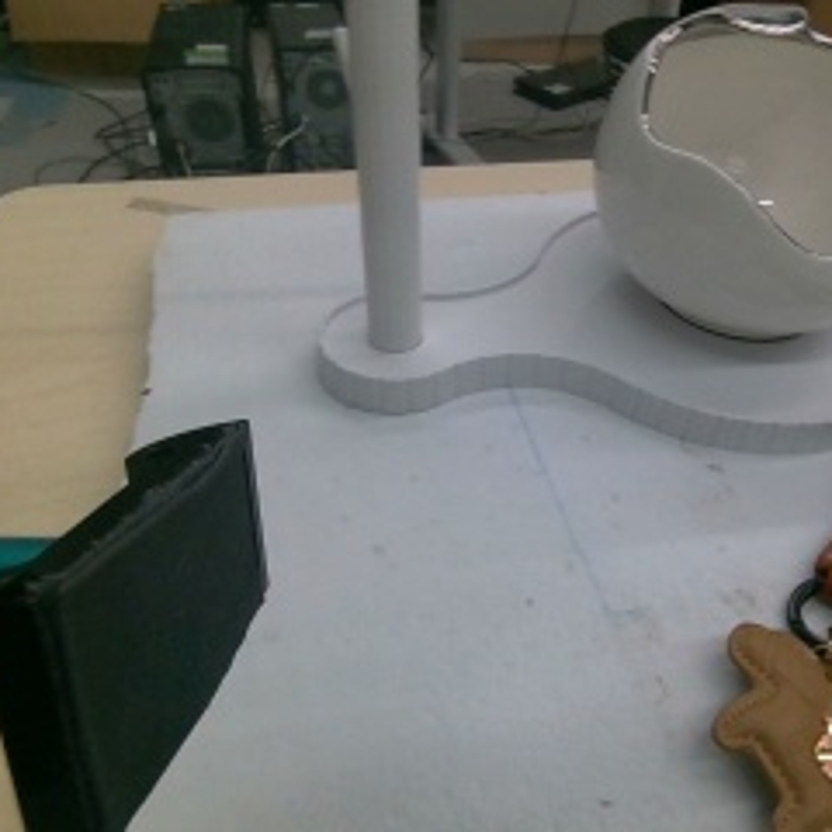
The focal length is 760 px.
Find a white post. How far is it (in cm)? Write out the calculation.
Position in the image: (390, 216)
Endpoints: (358, 177), (417, 175)
Span in the image = √((417 - 358)² + (177 - 175)²) = 59 px
True span ≈ 1.9 cm
Distance from the camera = focal length × true span / span in the image = 760 × 1.9 / 59 = 24.5 cm
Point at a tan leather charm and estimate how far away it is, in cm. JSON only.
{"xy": [785, 726], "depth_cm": 19.0}
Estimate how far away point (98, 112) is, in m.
2.020
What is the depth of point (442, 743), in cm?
18.9
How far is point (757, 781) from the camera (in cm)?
18.9
